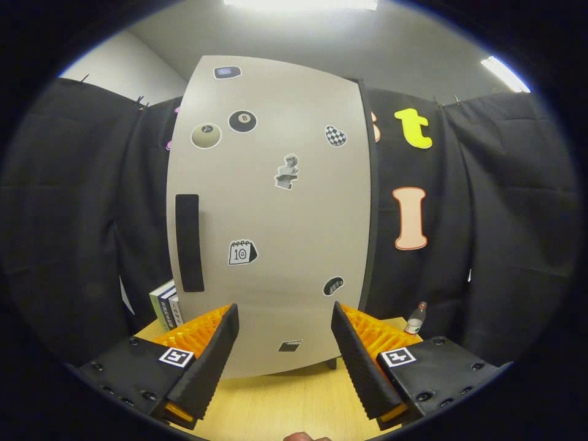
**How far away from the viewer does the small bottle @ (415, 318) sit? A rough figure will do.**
0.53 m.

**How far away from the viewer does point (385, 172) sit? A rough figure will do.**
0.71 m.

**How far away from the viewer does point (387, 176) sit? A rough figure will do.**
0.71 m.

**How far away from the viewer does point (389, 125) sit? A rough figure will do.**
0.69 m.

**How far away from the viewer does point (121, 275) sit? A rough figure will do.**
0.70 m.

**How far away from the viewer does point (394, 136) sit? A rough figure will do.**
0.69 m.

